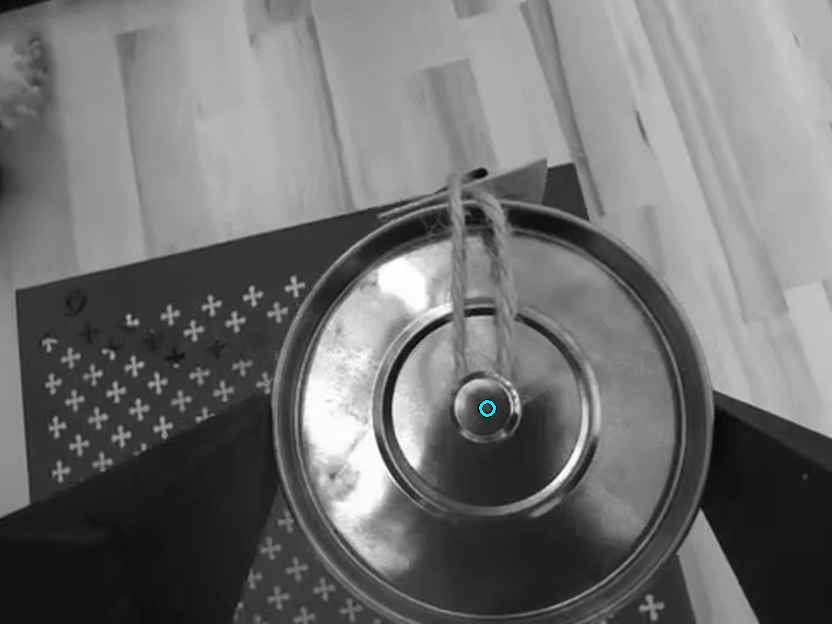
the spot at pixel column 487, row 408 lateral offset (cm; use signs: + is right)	-0.2
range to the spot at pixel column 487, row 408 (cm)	9.0
